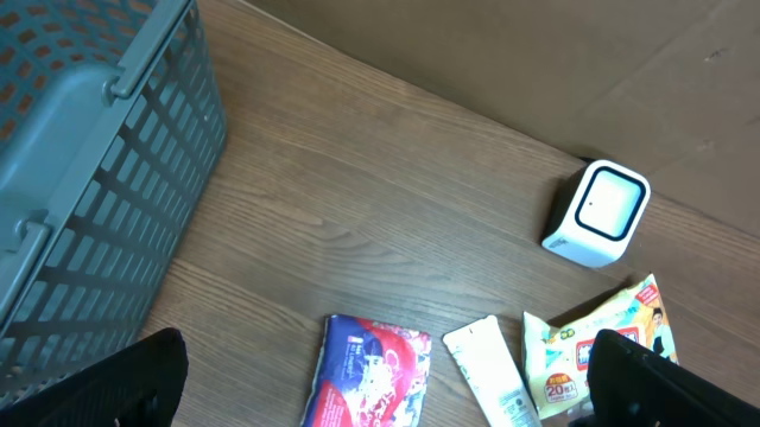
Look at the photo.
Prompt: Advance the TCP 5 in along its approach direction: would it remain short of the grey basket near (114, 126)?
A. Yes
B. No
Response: A

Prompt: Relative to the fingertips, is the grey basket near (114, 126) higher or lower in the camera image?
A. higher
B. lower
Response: A

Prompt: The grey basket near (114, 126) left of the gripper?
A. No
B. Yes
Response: B

